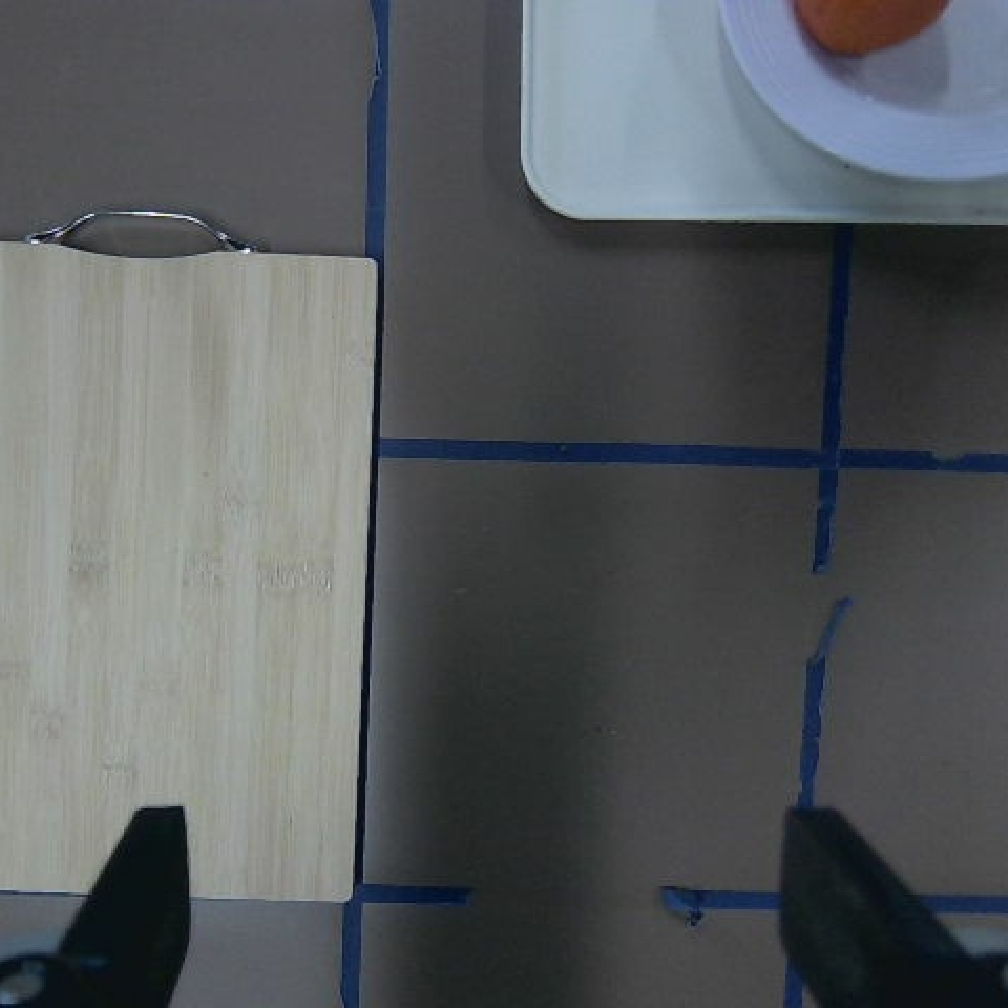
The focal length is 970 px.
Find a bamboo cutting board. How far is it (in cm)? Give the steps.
Pixel: (133, 439)
Edges: (118, 834), (137, 261)
Size in pixels = √((137 − 118)² + (834 − 261)²) = 573 px
Physical size ≈ 29.5 cm
Distance = focal length × physical size ÷ size in pixels = 970 × 29.5 ÷ 573 = 49.9 cm
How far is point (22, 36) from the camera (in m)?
0.491
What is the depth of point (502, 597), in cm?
51.1
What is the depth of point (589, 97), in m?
0.492
